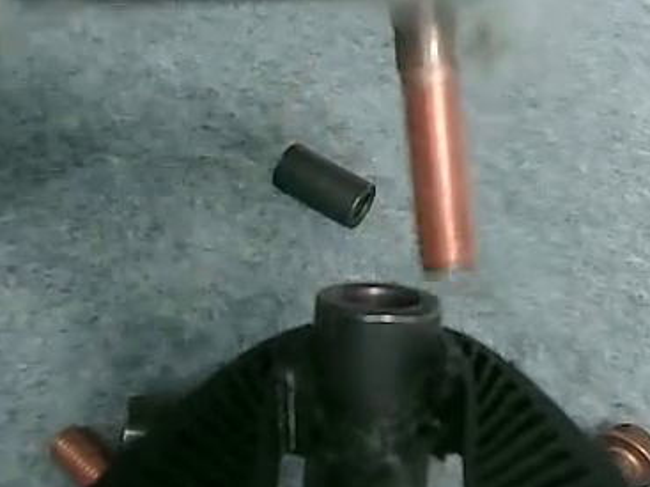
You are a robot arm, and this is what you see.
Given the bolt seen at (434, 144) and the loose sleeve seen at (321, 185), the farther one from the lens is the loose sleeve.
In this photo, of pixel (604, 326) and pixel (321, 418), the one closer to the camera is pixel (321, 418).
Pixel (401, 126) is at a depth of 33.1 centimetres.
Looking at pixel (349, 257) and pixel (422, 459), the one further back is pixel (349, 257).
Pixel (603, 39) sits 41.5 centimetres from the camera.
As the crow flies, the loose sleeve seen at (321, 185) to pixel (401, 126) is 6.7 centimetres.
